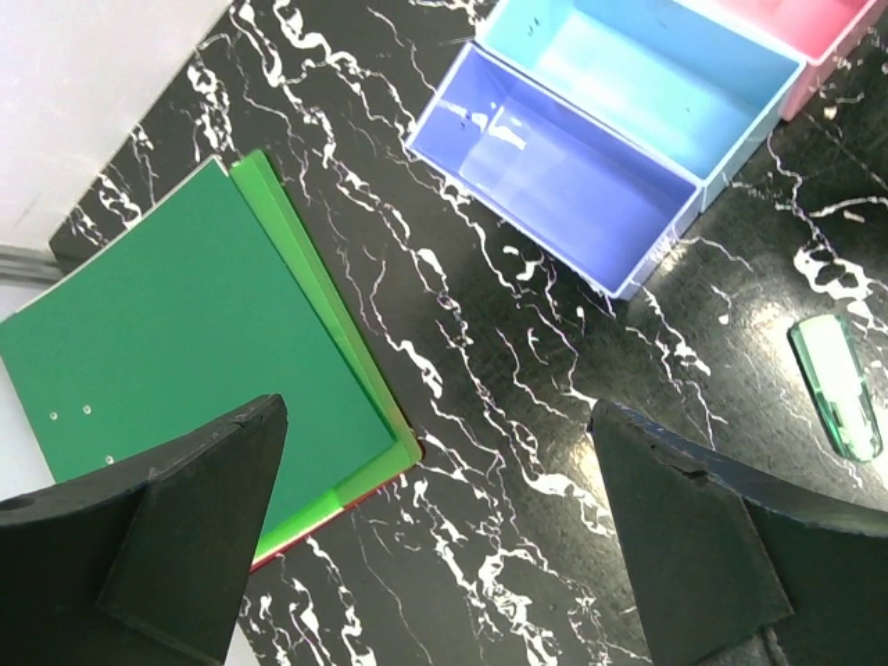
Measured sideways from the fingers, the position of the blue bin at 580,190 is 9.4 centimetres to the right.
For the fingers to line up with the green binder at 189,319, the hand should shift 22.6 centimetres to the left.
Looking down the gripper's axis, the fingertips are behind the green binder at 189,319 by 23.7 centimetres.
